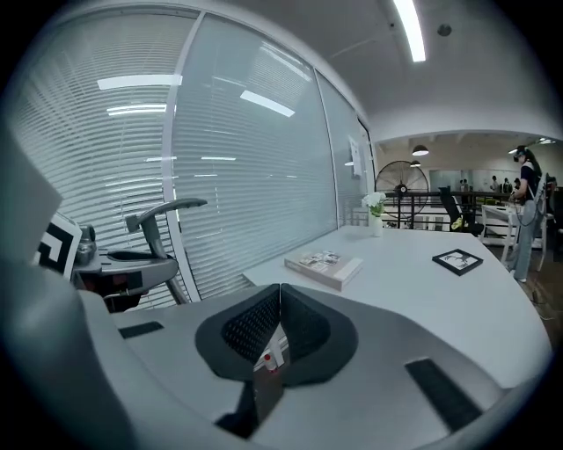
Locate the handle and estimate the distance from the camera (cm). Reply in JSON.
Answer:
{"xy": [182, 204], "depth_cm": 14.7}

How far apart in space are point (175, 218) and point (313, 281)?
499mm

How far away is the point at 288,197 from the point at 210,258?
47.2 centimetres

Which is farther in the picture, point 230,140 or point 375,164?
point 375,164

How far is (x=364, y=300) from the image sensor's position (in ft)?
0.948

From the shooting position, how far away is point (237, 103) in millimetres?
474

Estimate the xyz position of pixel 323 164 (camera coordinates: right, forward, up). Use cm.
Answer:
(29.4, 90.7, 41.8)

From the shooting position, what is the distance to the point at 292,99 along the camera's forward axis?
0.685 m

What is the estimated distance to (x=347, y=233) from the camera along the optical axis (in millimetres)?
896

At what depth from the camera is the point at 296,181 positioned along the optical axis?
73.6 centimetres

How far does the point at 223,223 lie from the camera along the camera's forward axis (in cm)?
49.0

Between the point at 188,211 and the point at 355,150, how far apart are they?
1760 millimetres

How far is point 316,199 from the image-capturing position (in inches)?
33.90

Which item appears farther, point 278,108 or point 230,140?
point 278,108

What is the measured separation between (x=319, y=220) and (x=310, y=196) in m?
0.187

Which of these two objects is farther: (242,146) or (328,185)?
(328,185)

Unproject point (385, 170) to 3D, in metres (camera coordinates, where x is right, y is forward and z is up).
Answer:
(1.430, 1.515, 0.710)

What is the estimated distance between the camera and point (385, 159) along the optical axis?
8.064ft
